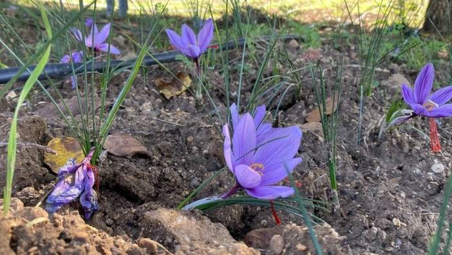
Compute the norm of the vector from the crocus with red threads located at <260, 156> to the yellow fallen leaf located at <63, 152>.
17.4 cm

Width of the purple petal located at <244, 141> please.
1.6 cm

How far should the jaws open to grab the crocus with red threads located at <260, 156>?
5.5 cm

How far is the purple petal located at <244, 141> from me, looking through this camera?
52.7 cm

The small rock located at <261, 237> — depth?
53.4 cm

